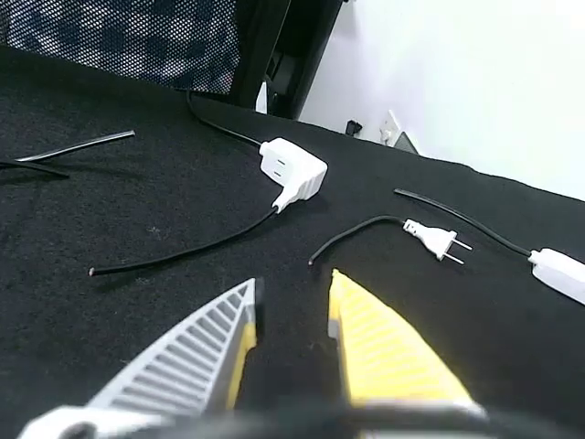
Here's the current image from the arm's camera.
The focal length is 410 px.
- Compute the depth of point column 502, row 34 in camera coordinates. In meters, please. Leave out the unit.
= 1.061
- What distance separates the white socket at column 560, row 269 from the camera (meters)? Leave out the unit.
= 0.332
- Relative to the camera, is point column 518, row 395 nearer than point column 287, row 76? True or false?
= True
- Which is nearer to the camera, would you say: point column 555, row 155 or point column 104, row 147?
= point column 104, row 147
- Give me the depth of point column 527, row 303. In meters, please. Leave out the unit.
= 0.311
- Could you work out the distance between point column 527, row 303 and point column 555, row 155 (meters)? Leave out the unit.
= 0.715
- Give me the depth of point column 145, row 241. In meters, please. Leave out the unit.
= 0.239
